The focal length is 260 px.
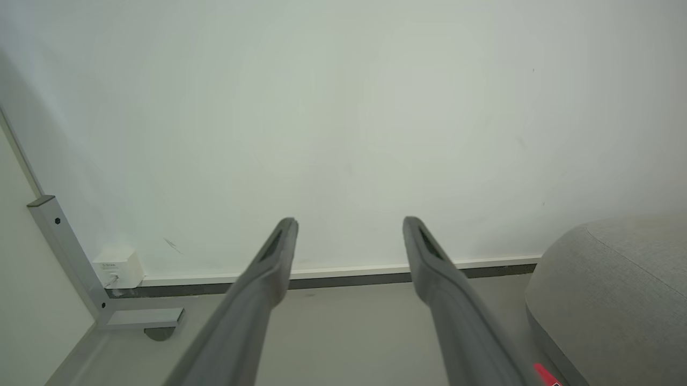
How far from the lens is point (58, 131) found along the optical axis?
20.80 inches

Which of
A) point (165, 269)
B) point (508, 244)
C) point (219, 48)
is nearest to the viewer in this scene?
point (219, 48)

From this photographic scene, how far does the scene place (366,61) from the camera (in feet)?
1.745

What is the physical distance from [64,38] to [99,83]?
97 mm

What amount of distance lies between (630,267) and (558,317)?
167mm

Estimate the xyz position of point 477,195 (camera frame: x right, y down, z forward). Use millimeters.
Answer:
(360, -25, 701)

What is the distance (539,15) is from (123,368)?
3.893 feet

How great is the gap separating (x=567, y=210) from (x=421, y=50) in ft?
2.122

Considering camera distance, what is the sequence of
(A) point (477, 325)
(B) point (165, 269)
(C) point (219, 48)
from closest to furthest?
(A) point (477, 325) < (C) point (219, 48) < (B) point (165, 269)

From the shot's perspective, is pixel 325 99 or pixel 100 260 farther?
pixel 100 260

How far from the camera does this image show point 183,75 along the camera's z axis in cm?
51.1

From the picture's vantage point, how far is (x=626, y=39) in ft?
1.791

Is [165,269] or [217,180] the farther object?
[165,269]

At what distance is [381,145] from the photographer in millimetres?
614

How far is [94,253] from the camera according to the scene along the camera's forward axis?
660 millimetres

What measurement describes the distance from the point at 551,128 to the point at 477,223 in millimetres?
301

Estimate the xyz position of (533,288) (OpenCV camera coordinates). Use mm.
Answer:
(429, 190, 578)

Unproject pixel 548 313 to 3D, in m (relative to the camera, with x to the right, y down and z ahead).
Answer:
(0.427, 0.229, 0.529)

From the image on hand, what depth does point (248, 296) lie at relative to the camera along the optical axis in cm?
7.4

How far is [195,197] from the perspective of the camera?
624mm

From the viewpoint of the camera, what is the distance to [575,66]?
22.39 inches

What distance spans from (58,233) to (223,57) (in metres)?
0.470

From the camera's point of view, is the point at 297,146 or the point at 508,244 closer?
the point at 297,146
